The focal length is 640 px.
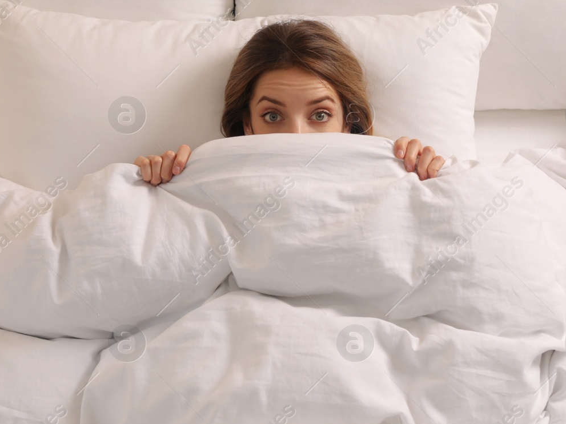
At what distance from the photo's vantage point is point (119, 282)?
0.94 metres

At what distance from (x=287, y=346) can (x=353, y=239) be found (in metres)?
0.19

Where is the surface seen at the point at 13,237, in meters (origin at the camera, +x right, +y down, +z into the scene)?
(-0.43, 0.04, 1.00)

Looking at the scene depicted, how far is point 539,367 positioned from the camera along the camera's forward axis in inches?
36.6

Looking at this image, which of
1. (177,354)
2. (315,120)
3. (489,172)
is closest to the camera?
(177,354)

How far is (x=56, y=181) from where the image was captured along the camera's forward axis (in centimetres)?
126

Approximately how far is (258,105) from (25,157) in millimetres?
477

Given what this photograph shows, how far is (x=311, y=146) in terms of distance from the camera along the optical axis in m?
1.04

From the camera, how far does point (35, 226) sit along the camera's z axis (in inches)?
38.6

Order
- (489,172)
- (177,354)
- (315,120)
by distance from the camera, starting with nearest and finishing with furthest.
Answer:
1. (177,354)
2. (489,172)
3. (315,120)

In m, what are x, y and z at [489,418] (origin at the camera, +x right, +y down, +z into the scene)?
(0.27, 0.27, 0.85)

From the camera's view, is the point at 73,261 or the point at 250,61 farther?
the point at 250,61

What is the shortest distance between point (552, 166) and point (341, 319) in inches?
24.0

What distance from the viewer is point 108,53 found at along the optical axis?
1.28m

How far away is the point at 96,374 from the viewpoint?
2.95ft

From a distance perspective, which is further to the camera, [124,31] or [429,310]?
[124,31]

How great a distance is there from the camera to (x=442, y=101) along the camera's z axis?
1.32 meters

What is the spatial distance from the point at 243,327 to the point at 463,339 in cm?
30

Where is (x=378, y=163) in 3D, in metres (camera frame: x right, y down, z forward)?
(0.15, -0.08, 1.06)

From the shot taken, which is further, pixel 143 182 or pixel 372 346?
pixel 143 182

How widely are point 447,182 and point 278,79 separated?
0.41m

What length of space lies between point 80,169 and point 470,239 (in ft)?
2.47

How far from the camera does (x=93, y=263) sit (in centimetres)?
94
